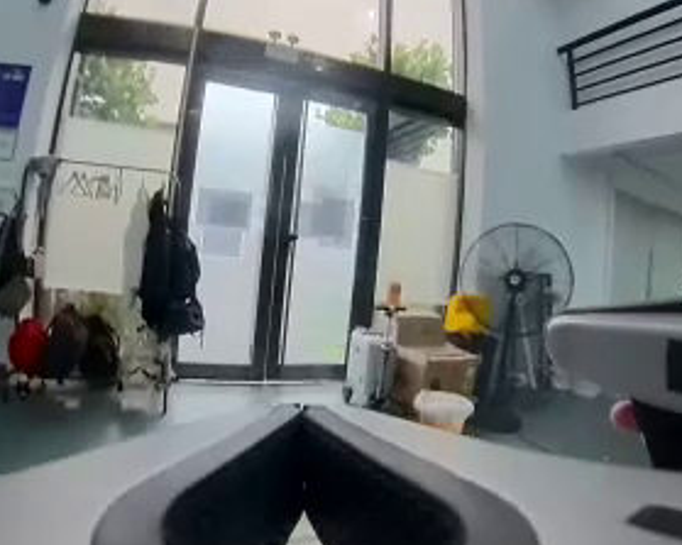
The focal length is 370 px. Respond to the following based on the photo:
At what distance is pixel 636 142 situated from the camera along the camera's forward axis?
2996 millimetres

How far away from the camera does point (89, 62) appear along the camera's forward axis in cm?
212.6

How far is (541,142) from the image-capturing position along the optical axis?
138.89 inches

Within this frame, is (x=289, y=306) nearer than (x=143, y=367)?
No

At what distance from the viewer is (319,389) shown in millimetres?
2987

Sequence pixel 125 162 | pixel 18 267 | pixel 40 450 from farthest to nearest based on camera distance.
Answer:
pixel 125 162
pixel 18 267
pixel 40 450

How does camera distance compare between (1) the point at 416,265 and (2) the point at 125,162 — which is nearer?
(2) the point at 125,162

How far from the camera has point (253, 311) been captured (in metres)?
2.858

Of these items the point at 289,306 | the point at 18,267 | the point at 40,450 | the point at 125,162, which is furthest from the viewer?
the point at 289,306

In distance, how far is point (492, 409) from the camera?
2722 millimetres

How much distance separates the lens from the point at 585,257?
12.937 feet

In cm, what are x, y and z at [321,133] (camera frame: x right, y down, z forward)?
(-15.0, -115.6, 292.4)

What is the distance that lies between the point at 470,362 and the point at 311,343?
1.259 meters

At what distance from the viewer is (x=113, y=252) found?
2319 mm

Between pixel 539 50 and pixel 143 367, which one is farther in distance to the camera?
pixel 539 50

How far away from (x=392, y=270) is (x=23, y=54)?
3344mm

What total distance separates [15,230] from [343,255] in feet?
7.966

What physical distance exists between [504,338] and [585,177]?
2372mm

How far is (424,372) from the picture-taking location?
8.393 feet

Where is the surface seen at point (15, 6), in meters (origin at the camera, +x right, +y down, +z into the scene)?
(-2.247, -1.822, 1.592)

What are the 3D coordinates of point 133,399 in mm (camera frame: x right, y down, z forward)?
(-1346, 877, 2193)

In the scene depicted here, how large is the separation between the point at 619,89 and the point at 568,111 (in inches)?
23.85

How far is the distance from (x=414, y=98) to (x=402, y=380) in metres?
2.435
